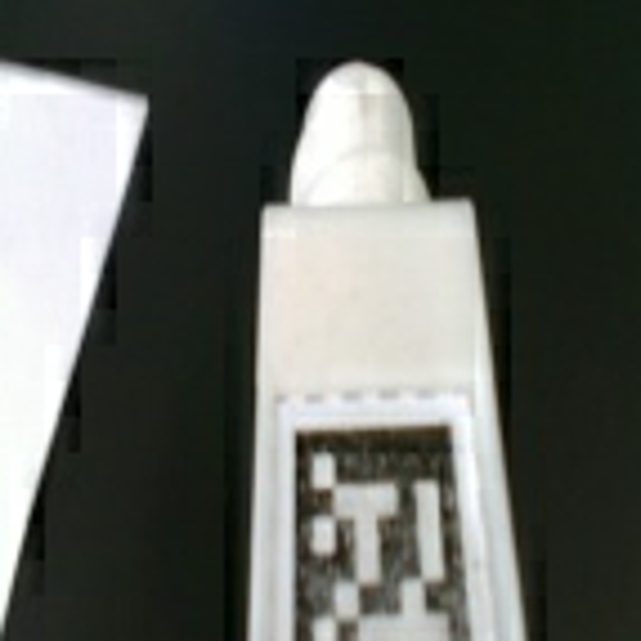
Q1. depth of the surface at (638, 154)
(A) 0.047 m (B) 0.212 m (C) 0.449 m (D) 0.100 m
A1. (B) 0.212 m

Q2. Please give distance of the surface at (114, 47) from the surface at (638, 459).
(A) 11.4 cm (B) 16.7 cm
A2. (B) 16.7 cm

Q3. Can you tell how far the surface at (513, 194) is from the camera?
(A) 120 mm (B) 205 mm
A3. (B) 205 mm

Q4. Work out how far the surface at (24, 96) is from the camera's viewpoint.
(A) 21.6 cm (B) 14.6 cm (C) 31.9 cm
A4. (A) 21.6 cm

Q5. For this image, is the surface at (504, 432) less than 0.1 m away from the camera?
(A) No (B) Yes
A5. (A) No

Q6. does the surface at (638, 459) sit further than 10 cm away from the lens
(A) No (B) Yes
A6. (B) Yes

